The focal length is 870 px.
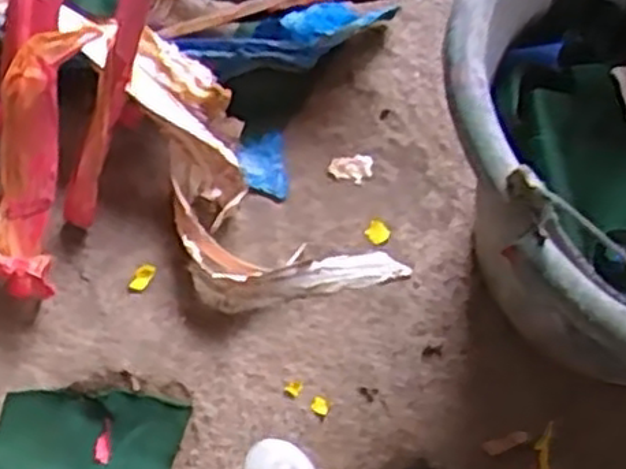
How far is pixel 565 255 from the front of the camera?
33.3 centimetres

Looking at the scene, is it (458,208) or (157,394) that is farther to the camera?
(458,208)

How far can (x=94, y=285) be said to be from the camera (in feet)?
1.550

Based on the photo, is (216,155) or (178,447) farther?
(216,155)

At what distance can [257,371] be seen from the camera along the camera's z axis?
0.459 m

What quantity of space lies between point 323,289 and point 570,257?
17.6 cm

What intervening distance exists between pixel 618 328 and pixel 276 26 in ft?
0.991

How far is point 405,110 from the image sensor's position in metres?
0.536

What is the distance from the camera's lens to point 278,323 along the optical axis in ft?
1.554

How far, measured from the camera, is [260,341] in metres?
0.468

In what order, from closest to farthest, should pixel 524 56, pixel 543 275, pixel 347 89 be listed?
pixel 543 275, pixel 524 56, pixel 347 89

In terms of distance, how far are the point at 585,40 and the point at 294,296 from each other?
7.78 inches

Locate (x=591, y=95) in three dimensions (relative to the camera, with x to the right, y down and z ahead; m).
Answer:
(0.135, -0.067, 0.434)

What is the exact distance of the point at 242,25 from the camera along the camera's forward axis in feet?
1.780

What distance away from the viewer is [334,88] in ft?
1.806

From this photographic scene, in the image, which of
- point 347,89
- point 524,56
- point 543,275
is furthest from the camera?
point 347,89

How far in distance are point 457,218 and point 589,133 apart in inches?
4.10

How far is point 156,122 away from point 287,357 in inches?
6.04

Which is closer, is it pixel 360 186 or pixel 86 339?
pixel 86 339

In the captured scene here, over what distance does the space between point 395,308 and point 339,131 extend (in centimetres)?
11.6

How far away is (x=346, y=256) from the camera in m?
0.492

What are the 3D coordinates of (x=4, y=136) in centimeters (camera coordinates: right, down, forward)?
(-16.9, -5.4, 47.3)

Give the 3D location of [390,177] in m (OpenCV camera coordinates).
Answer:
(0.046, -0.034, 0.521)
